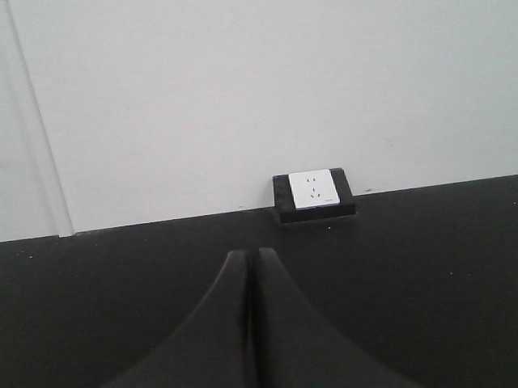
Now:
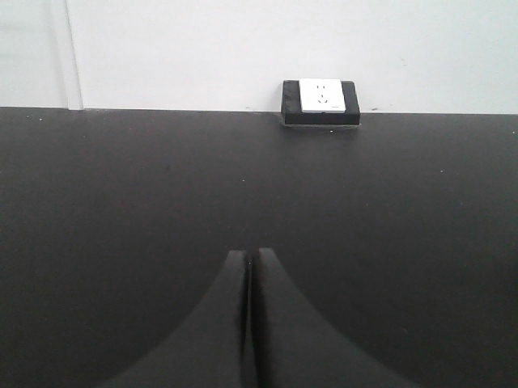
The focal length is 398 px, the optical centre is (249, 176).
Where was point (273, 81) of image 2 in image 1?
[262, 178]
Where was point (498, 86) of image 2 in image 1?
[488, 151]
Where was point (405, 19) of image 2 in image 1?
[383, 104]
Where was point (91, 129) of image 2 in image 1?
[83, 263]
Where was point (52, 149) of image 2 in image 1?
[42, 300]
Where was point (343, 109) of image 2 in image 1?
[337, 201]
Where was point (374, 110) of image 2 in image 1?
[368, 191]
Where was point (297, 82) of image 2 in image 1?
[286, 176]
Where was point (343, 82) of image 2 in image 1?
[332, 171]
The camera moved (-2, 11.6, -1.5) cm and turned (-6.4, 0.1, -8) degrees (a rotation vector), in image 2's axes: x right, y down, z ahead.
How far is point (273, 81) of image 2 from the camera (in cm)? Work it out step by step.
In image 1: (262, 178)
Lens distortion: small
Without the rotation = (262, 178) rotated by (6.4, -0.1, 8) degrees = (264, 135)
Parallax in y = 135 - 81 = 54 px
Pixels from centre = 135 - 176 = -41 px
Depth = (focal length * move down - pixels from centre * move ahead) / parallax = (398 * 11.6 - (-41) * (-1.5)) / 54 = (4616.8 - 61.5) / 54 = 4555.3 / 54 = 84.4 cm
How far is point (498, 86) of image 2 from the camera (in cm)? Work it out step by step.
In image 1: (488, 151)
Lens distortion: small
Without the rotation = (488, 151) rotated by (6.4, -0.1, 8) degrees = (493, 140)
Parallax in y = 140 - 86 = 54 px
Pixels from centre = 140 - 176 = -36 px
Depth = (focal length * move down - pixels from centre * move ahead) / parallax = (398 * 11.6 - (-36) * (-1.5)) / 54 = (4616.8 - 54) / 54 = 4562.8 / 54 = 84.5 cm
